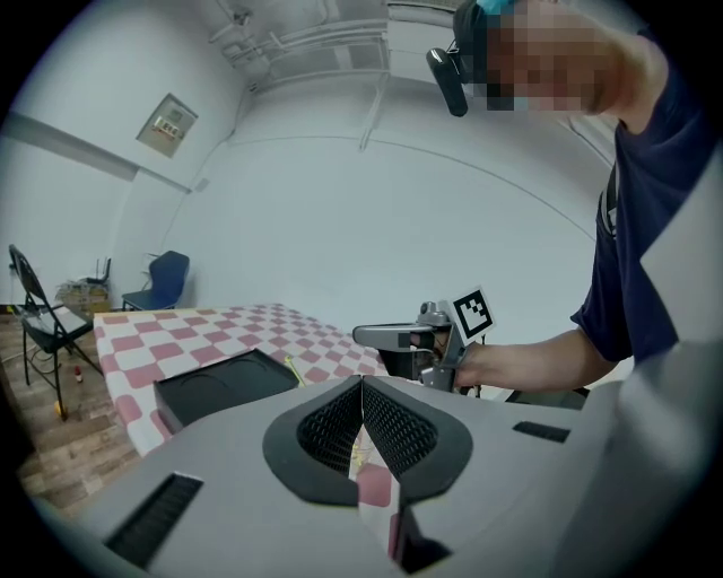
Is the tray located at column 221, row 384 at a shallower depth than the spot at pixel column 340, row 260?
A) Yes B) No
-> A
